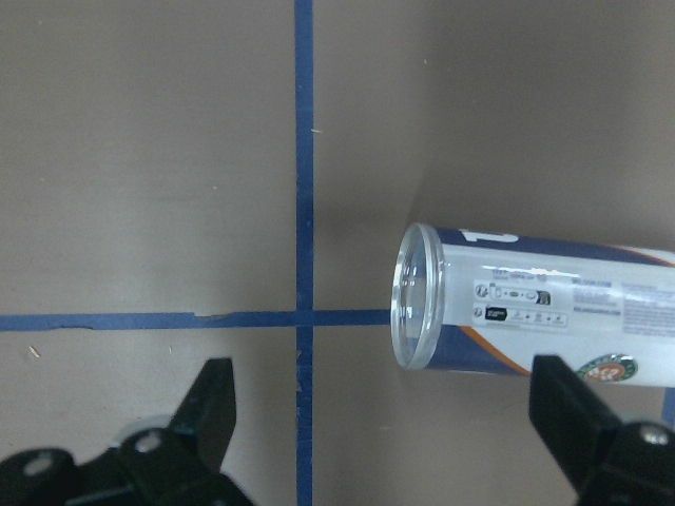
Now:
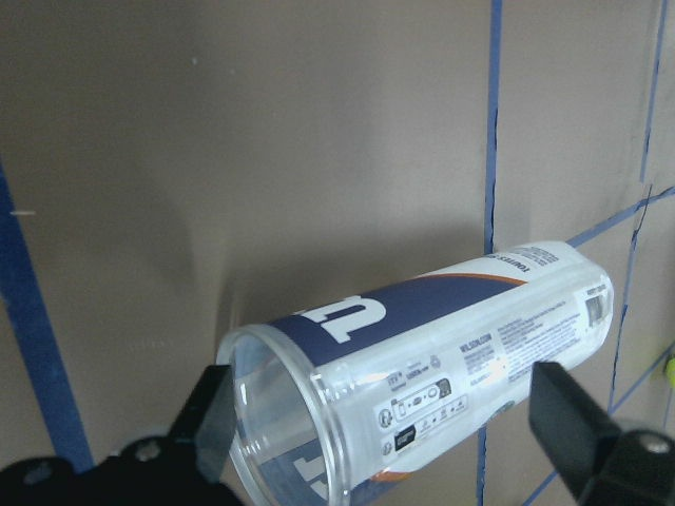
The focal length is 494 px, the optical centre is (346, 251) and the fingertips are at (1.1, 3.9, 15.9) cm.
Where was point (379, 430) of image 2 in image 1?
[474, 296]
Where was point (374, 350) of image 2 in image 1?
[491, 252]
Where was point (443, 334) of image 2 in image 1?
[559, 265]
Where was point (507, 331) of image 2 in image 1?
[633, 289]
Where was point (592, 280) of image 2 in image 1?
out of view
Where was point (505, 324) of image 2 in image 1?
[633, 283]
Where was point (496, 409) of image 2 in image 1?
[604, 352]
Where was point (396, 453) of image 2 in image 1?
[484, 321]
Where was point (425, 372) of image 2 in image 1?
[529, 280]
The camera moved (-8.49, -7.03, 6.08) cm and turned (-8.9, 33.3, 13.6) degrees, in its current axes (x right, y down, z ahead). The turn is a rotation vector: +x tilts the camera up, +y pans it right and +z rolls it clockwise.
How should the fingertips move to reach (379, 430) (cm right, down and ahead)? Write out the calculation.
Same point in image 1: (474, 296)
Lens distortion: small
With the camera's turn undone = (474, 296) rotated by (8.9, -33.3, -13.6) degrees = (178, 221)
Disparity in y = 221 - 430 = -209 px
Pixels from centre = 221 - 251 = -30 px
Depth = (focal length * move down - pixels from centre * move ahead) / disparity = (494 * (-7.03) - (-30) * 6.08) / (-209) = (-3472.82 - (-182.4)) / (-209) = -3290.42 / (-209) = 15.7 cm
Right of the camera = (x - centre x) * depth / focal length = (379 - 346) * 15.7 / 494 = 1.0 cm
Down from the camera = (y - centre y) * depth / focal length = (430 - 251) * 15.7 / 494 = 5.7 cm
Offset = (right, down, depth) - fingertips = (1.0, 5.7, 15.7) - (1.1, 3.9, 15.9) = (-0.1, 1.8, -0.2) cm
Between the fingers? maybe
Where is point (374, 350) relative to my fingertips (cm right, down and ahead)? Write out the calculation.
Same point in image 1: (491, 252)
Lens distortion: small
With the camera's turn undone = (491, 252) rotated by (8.9, -33.3, -13.6) degrees = (184, 173)
Disparity in x = 184 - 374 = -190 px
Pixels from centre = 184 - 346 = -162 px
Depth = (focal length * move right - pixels from centre * move ahead) / disparity = (494 * (-8.49) - (-162) * 6.08) / (-190) = (-4194.06 - (-984.96)) / (-190) = -3209.1 / (-190) = 16.9 cm
Right of the camera = (x - centre x) * depth / focal length = (374 - 346) * 16.9 / 494 = 1.0 cm
Down from the camera = (y - centre y) * depth / focal length = (350 - 251) * 16.9 / 494 = 3.4 cm
Offset = (right, down, depth) - fingertips = (1.0, 3.4, 16.9) - (1.1, 3.9, 15.9) = (-0.1, -0.5, 1.0) cm
Between the fingers? maybe
